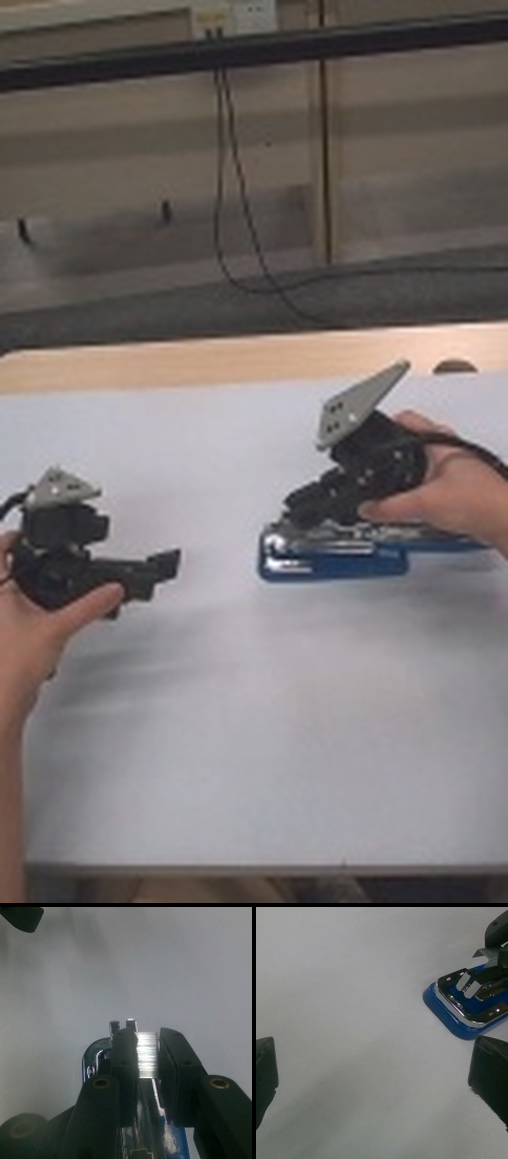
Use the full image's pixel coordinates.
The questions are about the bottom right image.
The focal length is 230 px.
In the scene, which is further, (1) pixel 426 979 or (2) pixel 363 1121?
(1) pixel 426 979

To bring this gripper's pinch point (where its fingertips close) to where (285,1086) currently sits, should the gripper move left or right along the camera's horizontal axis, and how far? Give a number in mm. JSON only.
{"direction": "left", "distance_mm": 53}

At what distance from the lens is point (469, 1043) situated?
0.190 metres

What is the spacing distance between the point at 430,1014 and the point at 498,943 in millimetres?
70

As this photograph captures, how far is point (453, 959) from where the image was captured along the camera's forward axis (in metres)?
0.250

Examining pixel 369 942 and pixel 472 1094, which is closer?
pixel 472 1094

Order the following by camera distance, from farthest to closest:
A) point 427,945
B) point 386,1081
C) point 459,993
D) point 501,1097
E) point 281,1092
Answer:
point 427,945, point 459,993, point 386,1081, point 281,1092, point 501,1097

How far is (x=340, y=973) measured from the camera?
0.654ft

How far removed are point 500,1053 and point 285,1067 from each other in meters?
0.118

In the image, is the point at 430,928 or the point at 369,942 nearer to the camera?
the point at 369,942

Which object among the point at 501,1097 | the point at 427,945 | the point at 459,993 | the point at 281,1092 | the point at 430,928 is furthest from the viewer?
the point at 430,928

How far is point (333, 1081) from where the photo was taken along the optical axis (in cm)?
14.4

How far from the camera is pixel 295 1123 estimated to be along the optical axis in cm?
12.4

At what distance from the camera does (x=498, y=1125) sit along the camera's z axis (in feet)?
0.514

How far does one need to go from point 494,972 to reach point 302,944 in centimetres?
16.9

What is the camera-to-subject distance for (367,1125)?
13.4 cm

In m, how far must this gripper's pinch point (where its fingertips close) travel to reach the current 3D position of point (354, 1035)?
0.056

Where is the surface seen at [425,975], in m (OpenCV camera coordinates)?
(0.040, -0.055, 0.225)

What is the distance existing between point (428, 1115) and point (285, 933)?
0.669ft

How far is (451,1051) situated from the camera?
0.181 meters

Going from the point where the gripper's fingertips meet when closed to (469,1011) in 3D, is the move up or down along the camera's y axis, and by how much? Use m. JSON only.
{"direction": "up", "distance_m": 0.024}

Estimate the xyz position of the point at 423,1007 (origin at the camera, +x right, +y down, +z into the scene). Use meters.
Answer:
(0.034, -0.022, 0.200)

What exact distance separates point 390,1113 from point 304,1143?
5.4 cm

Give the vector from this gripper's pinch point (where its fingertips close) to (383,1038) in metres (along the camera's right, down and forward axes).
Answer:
(0.007, -0.003, 0.058)

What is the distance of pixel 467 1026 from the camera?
0.608 ft

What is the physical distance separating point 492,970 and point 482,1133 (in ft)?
0.406

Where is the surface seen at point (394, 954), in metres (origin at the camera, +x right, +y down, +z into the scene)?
(0.011, -0.078, 0.232)
